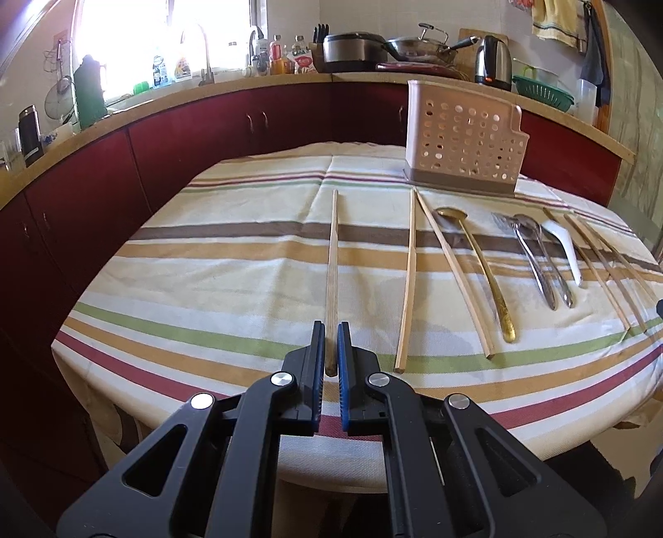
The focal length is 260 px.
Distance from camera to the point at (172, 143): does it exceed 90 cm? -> Nope.
